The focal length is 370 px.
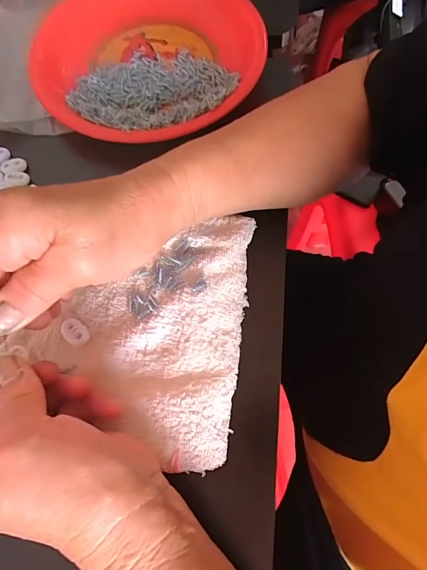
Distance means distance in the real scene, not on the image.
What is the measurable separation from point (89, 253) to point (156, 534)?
0.436 ft

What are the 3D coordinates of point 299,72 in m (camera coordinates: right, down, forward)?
(0.336, -0.829, 1.469)

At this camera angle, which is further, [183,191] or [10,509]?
[183,191]

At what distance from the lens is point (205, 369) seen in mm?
245

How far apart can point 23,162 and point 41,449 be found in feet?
0.930

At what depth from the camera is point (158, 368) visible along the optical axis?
0.820 feet

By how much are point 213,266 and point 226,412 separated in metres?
0.102

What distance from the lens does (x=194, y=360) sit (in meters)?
0.246

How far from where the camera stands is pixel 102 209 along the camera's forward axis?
19.1 centimetres

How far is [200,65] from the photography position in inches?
15.35

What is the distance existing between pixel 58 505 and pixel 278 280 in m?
0.462

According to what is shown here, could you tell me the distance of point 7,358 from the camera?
0.683 ft

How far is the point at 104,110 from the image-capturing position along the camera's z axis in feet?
1.181

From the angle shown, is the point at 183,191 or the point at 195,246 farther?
the point at 195,246

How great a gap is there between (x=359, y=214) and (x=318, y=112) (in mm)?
406

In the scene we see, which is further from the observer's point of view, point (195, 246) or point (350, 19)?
point (350, 19)

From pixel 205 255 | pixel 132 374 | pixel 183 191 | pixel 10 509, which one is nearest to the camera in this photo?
pixel 10 509

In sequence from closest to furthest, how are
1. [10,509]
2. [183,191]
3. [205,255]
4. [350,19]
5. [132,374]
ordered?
[10,509] < [183,191] < [132,374] < [205,255] < [350,19]

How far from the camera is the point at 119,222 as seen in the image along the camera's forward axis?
19.6 cm

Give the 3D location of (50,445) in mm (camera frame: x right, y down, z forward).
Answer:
(-72, 71, 168)

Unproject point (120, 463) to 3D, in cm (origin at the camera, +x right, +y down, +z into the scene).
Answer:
(-4.3, 8.4, 17.6)

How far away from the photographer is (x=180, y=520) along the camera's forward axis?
0.181 m

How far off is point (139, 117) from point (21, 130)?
0.118 m
